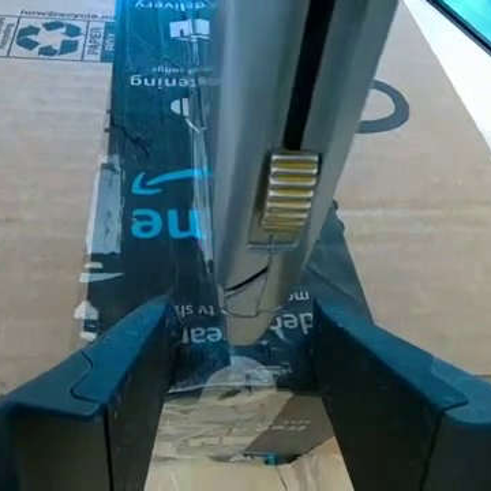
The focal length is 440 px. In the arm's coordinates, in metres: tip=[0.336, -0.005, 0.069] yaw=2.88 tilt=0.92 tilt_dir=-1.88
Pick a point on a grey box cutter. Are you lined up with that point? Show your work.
Grey box cutter: pixel (302, 123)
Going straight down, the gripper lands at: (235, 326)
Gap right in the picture ≈ 0.002 m
Gap up in the picture ≈ 0.007 m
Picture right, in the arm's axes = (cos(yaw), sin(yaw)) = (cos(2.88), sin(2.88)) = (-0.966, 0.259)
Picture up, in the arm's axes = (-sin(yaw), cos(yaw)) = (-0.259, -0.966)
Move = gap right × picture right + gap up × picture up = 0.002 × (-0.966, 0.259) + 0.007 × (-0.259, -0.966) = (-0.004, -0.006) m
New position = tip + move = (0.336, -0.005) + (-0.004, -0.006) = (0.332, -0.011) m
Distance to move = √((-0.004)² + (-0.006)²) = 0.007 m
Lined up (within 0.02 m)? 0.007 < 0.02, so yes
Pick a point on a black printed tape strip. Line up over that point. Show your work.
Black printed tape strip: pixel (150, 191)
Going straight down, the gripper lands at: (235, 326)
Gap right in the picture ≈ -0.023 m
Gap up in the picture ≈ 0.041 m
Picture right, in the arm's axes = (cos(yaw), sin(yaw)) = (cos(2.88), sin(2.88)) = (-0.966, 0.259)
Picture up, in the arm's axes = (-sin(yaw), cos(yaw)) = (-0.259, -0.966)
Move = gap right × picture right + gap up × picture up = -0.023 × (-0.966, 0.259) + 0.041 × (-0.259, -0.966) = (0.012, -0.046) m
New position = tip + move = (0.336, -0.005) + (0.012, -0.046) = (0.348, -0.051) m
Distance to move = √(0.012² + (-0.046)²) = 0.048 m
Lined up to begin with (within 0.02 m)? 0.048 ≥ 0.02, so no
